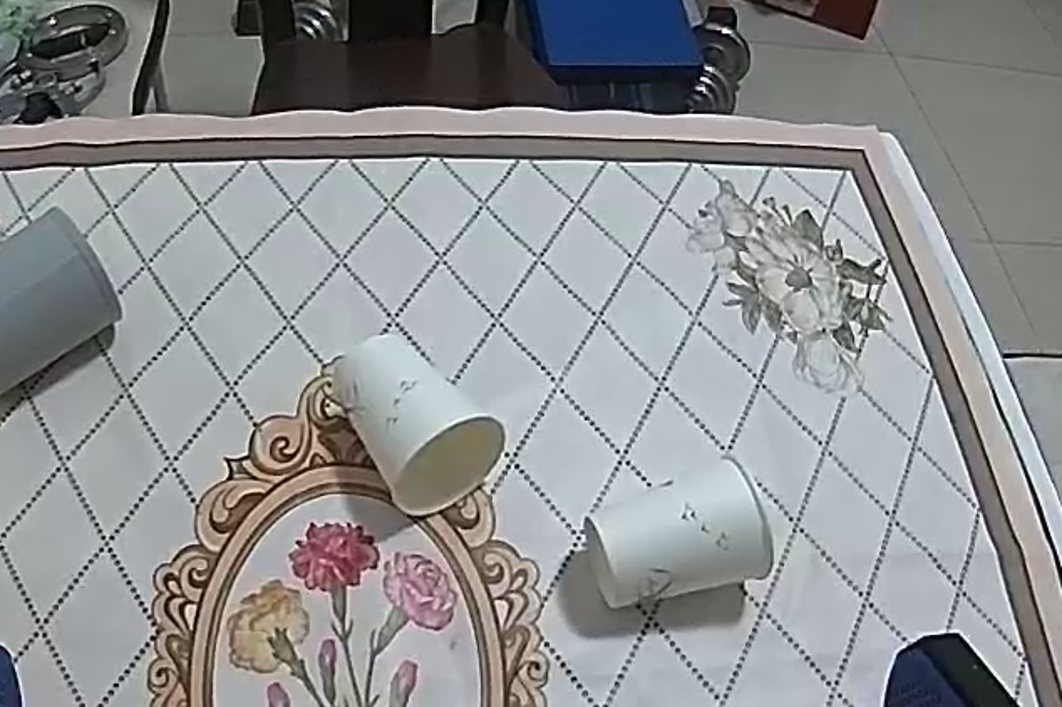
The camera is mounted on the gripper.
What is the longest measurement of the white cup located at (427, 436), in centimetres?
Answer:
10.5
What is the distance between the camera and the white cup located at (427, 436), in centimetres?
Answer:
55.1
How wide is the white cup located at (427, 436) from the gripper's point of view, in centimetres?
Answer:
5.9
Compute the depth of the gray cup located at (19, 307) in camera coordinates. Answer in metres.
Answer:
0.589
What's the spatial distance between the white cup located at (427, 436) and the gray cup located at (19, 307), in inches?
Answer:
10.3
